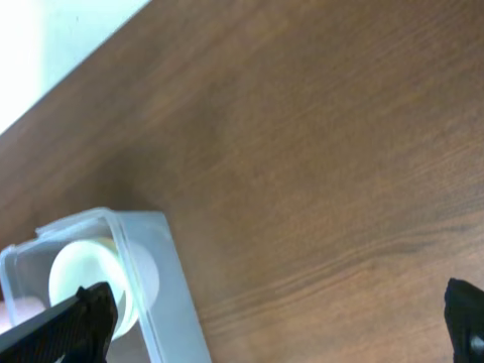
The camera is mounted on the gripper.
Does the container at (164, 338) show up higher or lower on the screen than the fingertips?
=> lower
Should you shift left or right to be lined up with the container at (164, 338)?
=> left
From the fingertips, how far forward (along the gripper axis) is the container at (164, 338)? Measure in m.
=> 0.165
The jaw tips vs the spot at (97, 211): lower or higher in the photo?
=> lower
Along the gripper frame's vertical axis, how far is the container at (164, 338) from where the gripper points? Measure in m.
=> down: 0.216
